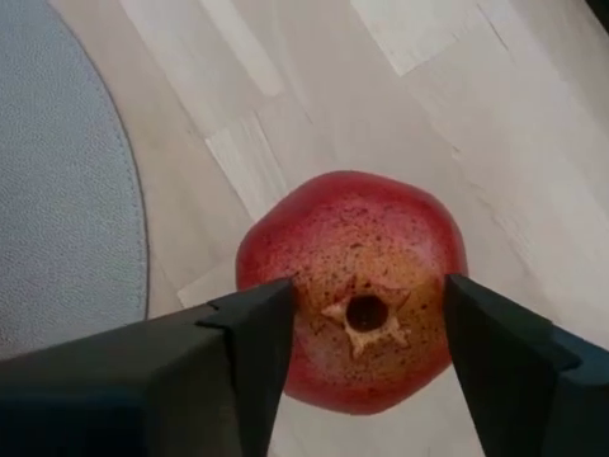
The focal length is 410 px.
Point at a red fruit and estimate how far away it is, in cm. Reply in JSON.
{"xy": [353, 291], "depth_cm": 10.0}
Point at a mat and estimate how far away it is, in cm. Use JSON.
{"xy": [27, 191], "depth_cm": 18.1}
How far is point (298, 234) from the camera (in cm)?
10.8
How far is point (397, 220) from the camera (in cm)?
10.9
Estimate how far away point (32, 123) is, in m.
0.182
